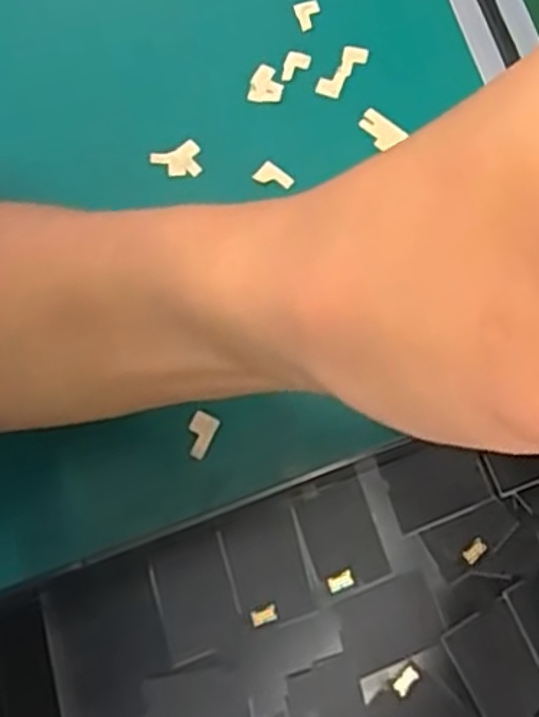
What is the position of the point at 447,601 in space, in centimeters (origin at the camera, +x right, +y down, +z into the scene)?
(7.5, 9.5, 36.0)

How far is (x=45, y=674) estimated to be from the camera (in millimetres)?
384

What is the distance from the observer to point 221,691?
0.367 m

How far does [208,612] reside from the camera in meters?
0.374

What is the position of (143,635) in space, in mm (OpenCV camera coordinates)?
(-47, 105, 378)

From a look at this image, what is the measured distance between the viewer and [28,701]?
1.259ft

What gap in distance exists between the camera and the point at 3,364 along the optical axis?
10.84 inches

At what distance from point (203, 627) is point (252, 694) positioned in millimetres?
32

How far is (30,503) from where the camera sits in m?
0.401

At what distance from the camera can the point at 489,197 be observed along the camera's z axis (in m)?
0.129

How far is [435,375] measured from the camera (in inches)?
5.15

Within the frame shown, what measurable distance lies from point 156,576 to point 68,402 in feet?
0.412

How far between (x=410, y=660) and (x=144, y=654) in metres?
0.106

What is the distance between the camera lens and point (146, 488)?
401 mm

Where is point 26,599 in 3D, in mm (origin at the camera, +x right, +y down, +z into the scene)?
(-95, 91, 385)
